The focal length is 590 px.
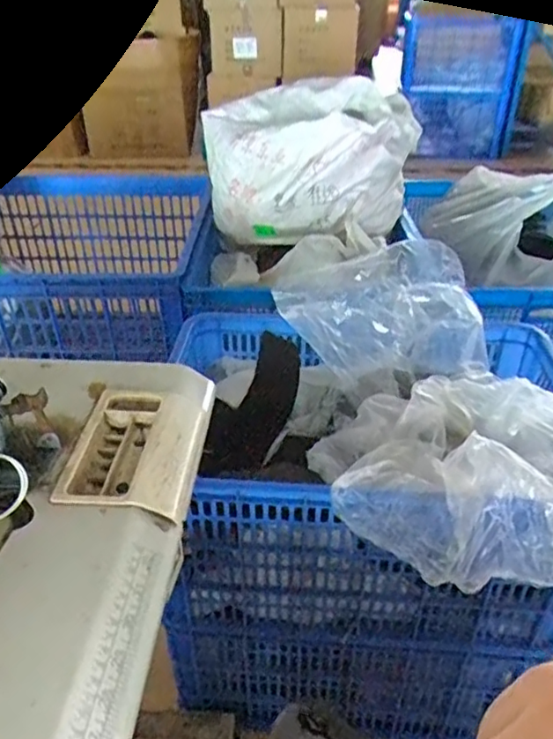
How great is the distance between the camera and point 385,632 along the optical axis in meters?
0.848

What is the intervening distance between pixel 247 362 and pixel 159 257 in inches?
43.56

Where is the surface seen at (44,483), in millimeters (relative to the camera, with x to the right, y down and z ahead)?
(-194, 95, 494)

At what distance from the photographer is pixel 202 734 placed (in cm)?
97.1

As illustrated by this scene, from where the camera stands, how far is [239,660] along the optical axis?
36.04 inches

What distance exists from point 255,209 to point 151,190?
64.7 centimetres

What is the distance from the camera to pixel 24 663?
0.366 meters

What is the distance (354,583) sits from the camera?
790 millimetres

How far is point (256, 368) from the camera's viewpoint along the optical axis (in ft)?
3.238

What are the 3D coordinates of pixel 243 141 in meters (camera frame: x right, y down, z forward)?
(-0.077, -0.529, 1.374)

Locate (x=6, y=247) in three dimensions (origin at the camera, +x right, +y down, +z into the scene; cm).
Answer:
(-91.9, -41.5, 201.2)

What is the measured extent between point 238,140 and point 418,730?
124.9 cm

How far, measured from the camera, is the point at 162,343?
1.416 meters

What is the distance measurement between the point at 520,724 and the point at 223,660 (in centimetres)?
81.5

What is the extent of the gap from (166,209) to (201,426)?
4.991ft

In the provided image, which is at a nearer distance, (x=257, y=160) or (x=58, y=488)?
(x=58, y=488)

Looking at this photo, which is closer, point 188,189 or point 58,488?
point 58,488

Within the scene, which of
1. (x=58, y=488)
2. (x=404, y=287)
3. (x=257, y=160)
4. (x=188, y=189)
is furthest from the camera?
(x=188, y=189)

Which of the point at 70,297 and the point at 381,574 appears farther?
the point at 70,297

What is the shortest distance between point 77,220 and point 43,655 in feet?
6.131

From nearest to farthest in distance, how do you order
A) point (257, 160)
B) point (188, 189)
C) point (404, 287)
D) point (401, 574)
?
point (401, 574), point (404, 287), point (257, 160), point (188, 189)

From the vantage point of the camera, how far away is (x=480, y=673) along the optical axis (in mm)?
872

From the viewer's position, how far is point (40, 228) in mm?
2018
